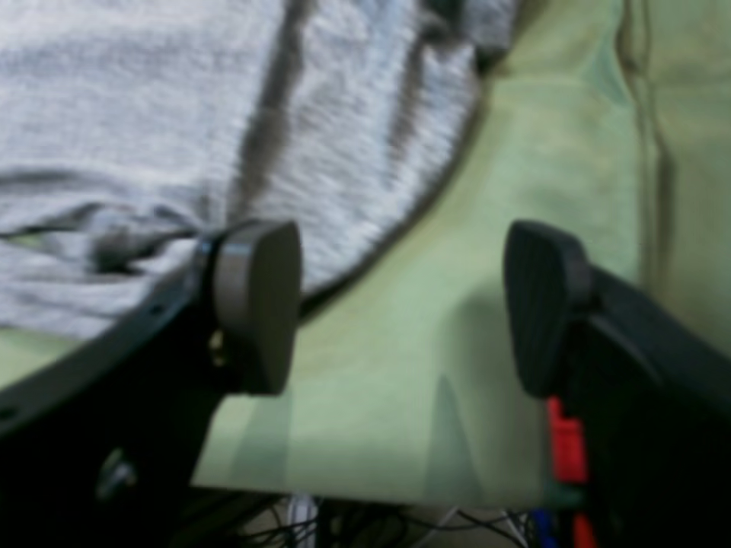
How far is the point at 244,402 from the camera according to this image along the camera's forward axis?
191 mm

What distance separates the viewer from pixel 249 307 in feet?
0.271

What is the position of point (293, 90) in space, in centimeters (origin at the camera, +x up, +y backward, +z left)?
(9.7, -22.5, 3.7)

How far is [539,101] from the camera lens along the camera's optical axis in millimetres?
194

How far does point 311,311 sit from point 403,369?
0.050 meters

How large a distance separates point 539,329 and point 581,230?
109mm

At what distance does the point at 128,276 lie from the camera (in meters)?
0.213

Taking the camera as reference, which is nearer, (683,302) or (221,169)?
(683,302)

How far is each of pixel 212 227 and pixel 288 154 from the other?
0.173 ft

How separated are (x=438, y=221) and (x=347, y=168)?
54 mm

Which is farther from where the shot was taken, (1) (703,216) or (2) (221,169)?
(2) (221,169)

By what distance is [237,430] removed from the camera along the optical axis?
0.616 ft

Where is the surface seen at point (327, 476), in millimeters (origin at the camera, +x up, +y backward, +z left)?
(-84, -174, 15)

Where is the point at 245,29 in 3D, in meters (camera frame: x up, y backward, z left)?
(0.139, -0.242, 0.067)

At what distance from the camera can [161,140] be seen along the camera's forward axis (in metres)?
0.239

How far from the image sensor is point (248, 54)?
238 mm

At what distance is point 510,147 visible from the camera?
0.192 m

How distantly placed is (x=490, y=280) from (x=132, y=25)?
260 millimetres

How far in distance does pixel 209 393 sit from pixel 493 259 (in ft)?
0.435

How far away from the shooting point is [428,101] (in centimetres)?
20.0
